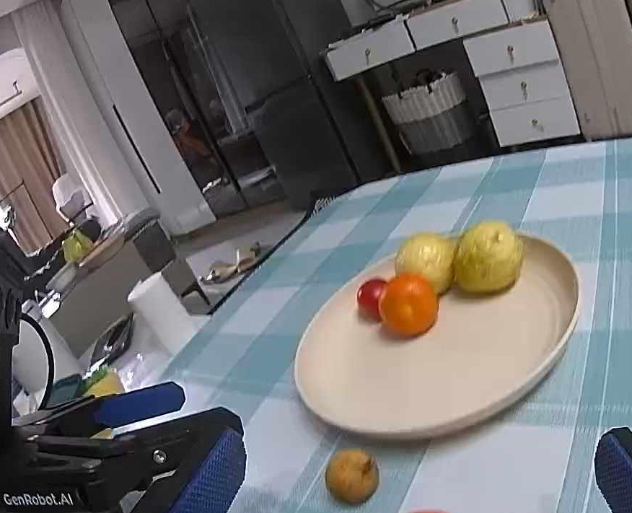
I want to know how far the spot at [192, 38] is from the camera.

Approximately 226.3 centimetres.

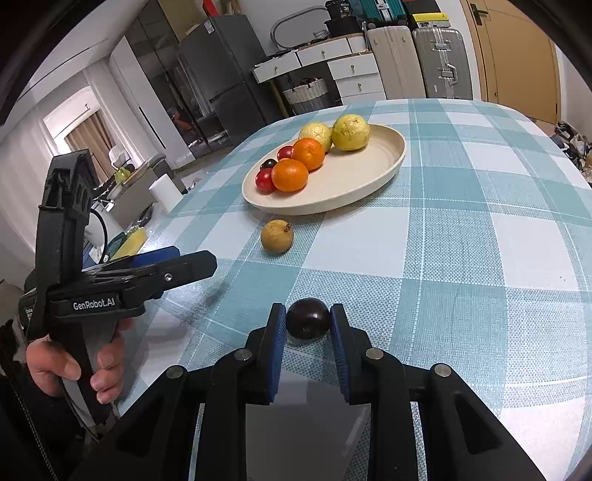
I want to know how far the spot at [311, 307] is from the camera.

Approximately 11.9 centimetres.

